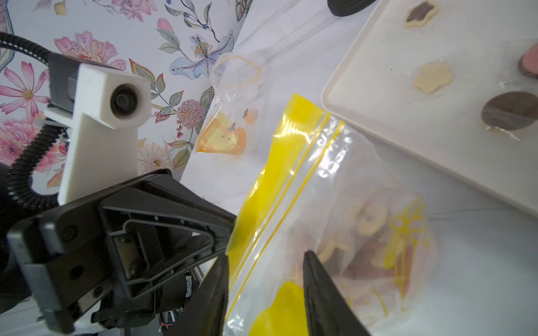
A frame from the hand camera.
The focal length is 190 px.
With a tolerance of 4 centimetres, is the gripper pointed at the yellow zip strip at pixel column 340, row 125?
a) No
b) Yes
a) No
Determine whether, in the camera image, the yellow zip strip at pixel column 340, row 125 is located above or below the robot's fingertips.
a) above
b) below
a) above
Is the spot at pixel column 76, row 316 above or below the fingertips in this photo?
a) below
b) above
a) below
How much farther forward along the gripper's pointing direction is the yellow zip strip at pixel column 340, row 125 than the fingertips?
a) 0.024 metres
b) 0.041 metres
a) 0.024 metres
